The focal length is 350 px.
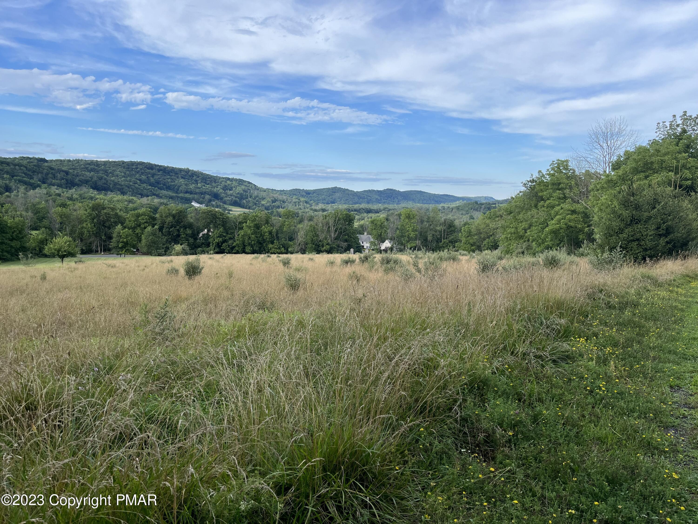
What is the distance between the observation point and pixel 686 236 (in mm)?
17172

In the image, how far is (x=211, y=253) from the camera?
59.7m

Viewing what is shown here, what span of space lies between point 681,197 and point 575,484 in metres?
28.1

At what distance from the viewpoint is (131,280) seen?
50.2ft

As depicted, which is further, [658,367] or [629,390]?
[658,367]

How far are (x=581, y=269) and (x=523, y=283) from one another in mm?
5085

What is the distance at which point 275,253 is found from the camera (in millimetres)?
69125

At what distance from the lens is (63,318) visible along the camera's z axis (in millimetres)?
6879

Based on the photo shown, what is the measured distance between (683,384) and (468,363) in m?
3.09

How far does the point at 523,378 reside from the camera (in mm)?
4414

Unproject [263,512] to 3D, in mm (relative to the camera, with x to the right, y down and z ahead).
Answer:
(-535, 1565, 2166)

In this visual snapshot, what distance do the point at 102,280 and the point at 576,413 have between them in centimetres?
1802

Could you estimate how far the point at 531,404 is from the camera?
391 cm

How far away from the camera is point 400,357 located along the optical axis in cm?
388

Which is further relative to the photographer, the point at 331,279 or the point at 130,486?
the point at 331,279

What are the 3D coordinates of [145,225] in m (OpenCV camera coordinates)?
(-38.63, -6.99, 65.69)

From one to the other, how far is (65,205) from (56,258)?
34412 millimetres

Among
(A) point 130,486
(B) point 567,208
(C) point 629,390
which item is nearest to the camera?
(A) point 130,486

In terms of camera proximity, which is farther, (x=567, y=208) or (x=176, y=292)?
(x=567, y=208)

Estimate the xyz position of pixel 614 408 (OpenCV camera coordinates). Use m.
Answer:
(2.96, 1.63, 3.85)

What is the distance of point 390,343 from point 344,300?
191cm

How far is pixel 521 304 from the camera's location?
6.61 metres

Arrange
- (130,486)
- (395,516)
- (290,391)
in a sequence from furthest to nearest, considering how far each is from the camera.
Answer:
(290,391) → (395,516) → (130,486)
